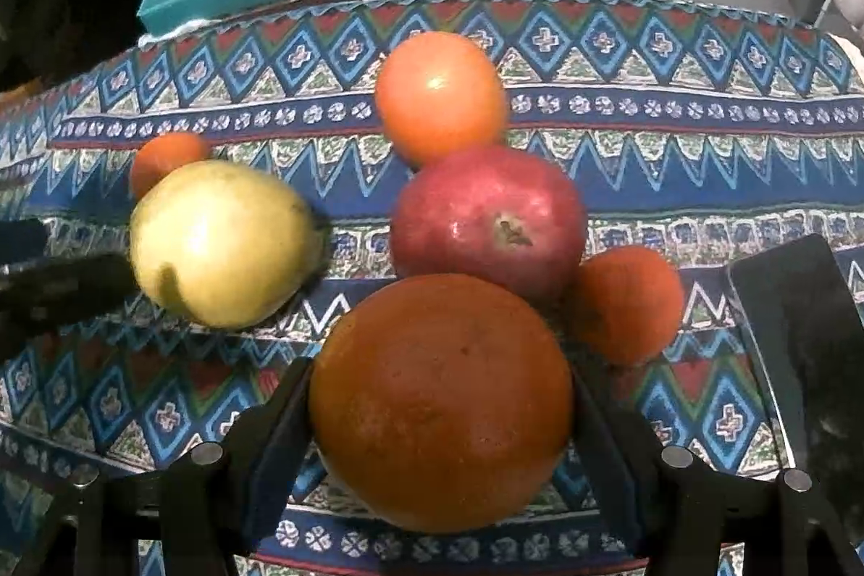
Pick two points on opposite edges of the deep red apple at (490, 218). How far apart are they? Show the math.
Actual size ≈ 6.4 cm
Edges: (398, 200), (585, 237)
Size in the image = √((585 − 398)² + (237 − 200)²) = 191 px
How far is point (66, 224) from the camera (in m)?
0.197
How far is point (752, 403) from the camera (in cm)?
15.4
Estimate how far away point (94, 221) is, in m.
0.202
